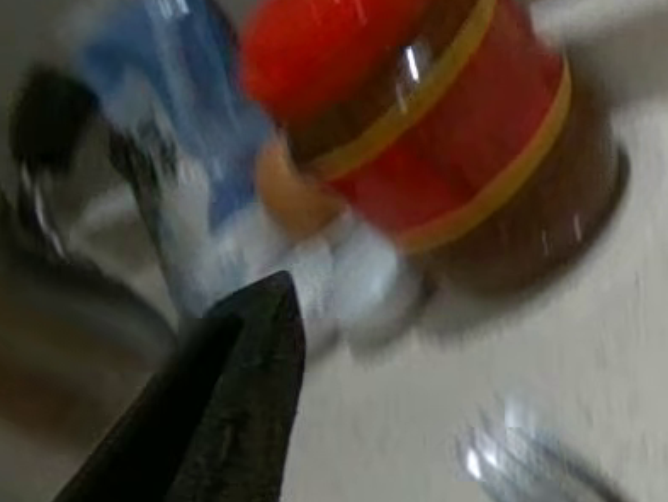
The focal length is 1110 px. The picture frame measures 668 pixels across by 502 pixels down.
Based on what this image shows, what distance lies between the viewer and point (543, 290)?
384mm

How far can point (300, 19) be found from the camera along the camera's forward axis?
13.88 inches

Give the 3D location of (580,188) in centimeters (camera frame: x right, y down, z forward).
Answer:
(8.3, -2.2, 37.0)

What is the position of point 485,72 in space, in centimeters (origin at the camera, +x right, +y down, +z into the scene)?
(4.7, -5.5, 34.5)

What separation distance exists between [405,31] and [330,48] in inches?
0.90

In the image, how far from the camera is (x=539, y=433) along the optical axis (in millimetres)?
334

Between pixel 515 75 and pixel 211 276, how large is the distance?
0.697 ft

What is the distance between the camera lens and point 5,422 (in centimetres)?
41.8

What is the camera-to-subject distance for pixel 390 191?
364 millimetres

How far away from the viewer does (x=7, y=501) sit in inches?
16.22

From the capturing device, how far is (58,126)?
0.50m

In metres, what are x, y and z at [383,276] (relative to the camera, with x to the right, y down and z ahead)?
(0.020, 0.010, 0.430)

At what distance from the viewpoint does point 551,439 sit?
12.96 inches

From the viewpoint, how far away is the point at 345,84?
0.35m
